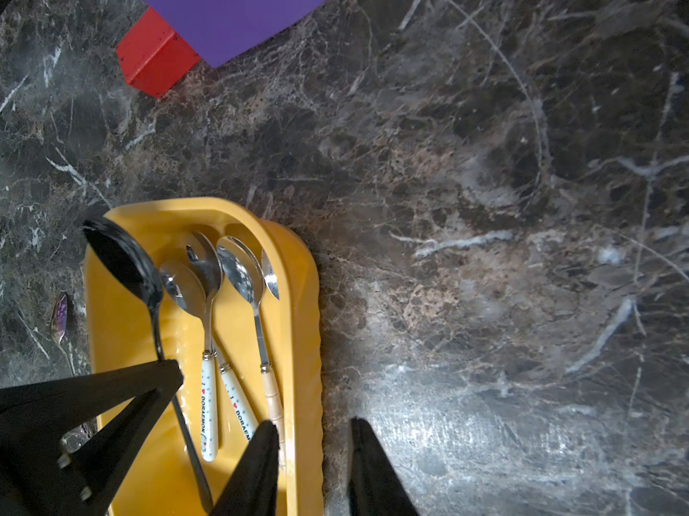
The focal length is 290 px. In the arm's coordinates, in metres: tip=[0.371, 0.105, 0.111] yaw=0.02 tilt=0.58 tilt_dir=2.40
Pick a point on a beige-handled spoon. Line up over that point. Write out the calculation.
Beige-handled spoon: at (240, 264)
Going straight down, the gripper lands at: (379, 338)
Gap right in the picture ≈ -0.087 m
Gap up in the picture ≈ 0.044 m
Picture right, in the arm's axes = (cos(yaw), sin(yaw)) = (cos(0.02), sin(0.02)) = (1.000, 0.020)
Picture up, in the arm's axes = (-sin(yaw), cos(yaw)) = (-0.020, 1.000)
Move = gap right * picture right + gap up * picture up = -0.087 * (1.000, 0.020) + 0.044 * (-0.020, 1.000) = (-0.088, 0.042) m
Goal = tip + move = (0.371, 0.105) + (-0.088, 0.042) = (0.283, 0.147) m
Length of the move = sqrt((-0.088)^2 + 0.042^2) = 0.098 m
Lined up before moving (within 0.02 m)? 0.098 >= 0.02, so no
